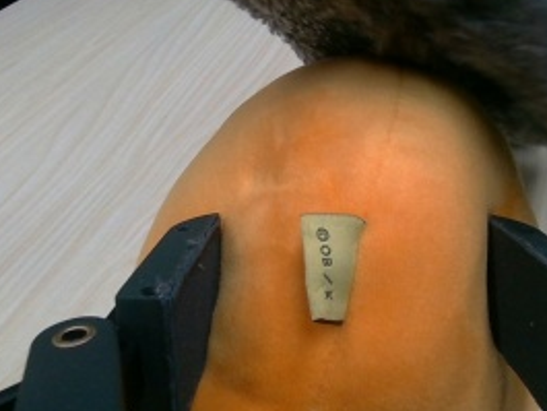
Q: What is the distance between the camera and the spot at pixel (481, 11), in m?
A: It's roughly 0.089 m from the lens.
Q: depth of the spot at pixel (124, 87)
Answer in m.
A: Approximately 0.345 m.
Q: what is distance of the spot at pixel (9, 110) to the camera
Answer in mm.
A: The depth is 346 mm.
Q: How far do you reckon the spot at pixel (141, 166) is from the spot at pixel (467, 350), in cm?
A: Roughly 23.4 cm in a straight line.
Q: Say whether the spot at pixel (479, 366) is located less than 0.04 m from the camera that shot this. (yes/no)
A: no
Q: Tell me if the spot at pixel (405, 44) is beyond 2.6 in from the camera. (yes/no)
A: yes
